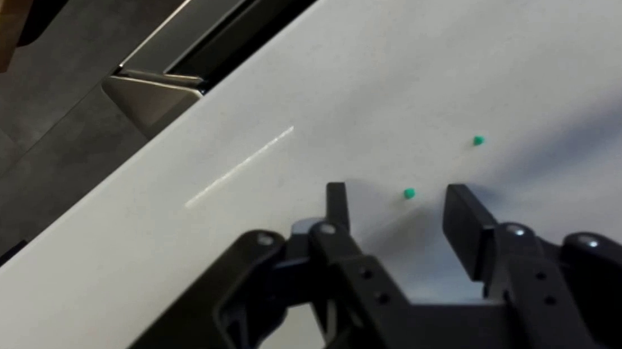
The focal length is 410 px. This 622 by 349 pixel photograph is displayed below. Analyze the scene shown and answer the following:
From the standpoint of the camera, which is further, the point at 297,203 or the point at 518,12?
the point at 297,203

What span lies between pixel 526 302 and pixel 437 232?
0.316 feet

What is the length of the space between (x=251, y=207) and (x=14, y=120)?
4.385 ft

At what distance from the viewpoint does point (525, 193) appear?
0.169 m

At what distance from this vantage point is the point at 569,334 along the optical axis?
0.243ft

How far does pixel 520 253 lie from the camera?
11.0cm

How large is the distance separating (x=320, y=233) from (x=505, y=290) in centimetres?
5.2

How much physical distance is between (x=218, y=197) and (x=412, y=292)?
102 mm

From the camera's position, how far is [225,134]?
6.86 inches

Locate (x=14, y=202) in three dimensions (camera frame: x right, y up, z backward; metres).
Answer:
(-0.943, -0.090, -1.336)

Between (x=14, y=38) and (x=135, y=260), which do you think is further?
(x=14, y=38)

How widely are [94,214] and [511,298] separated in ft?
0.604

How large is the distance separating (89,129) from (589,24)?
128.8cm

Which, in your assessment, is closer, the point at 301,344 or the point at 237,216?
the point at 237,216

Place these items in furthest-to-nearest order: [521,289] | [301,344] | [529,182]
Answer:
[301,344] → [529,182] → [521,289]

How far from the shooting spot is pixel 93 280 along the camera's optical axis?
0.714ft

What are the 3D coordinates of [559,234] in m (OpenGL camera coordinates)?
(0.107, -0.026, -0.175)

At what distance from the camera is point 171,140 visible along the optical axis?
178mm

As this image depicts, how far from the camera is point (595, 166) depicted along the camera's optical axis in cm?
16.1

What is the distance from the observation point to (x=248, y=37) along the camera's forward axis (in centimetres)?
21.2

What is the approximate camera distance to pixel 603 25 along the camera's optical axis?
0.141 metres

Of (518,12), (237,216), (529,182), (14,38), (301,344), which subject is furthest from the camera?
(14,38)

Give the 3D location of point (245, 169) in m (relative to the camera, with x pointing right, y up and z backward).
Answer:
(-0.029, 0.002, -0.180)
